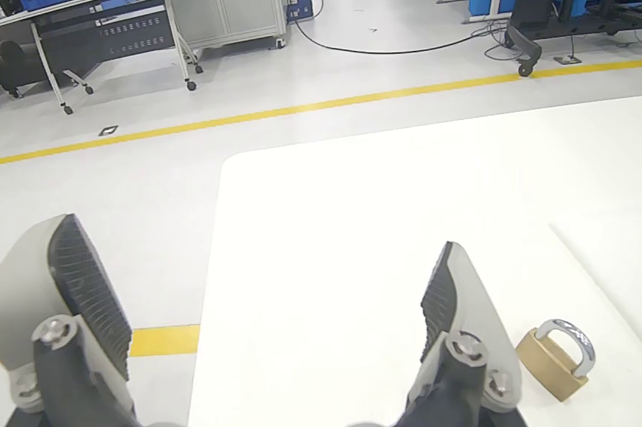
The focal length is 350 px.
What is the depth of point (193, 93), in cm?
256.9
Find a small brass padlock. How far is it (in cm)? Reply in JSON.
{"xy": [546, 360], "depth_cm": 23.8}
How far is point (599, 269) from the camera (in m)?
0.30
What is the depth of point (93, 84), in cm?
318.0
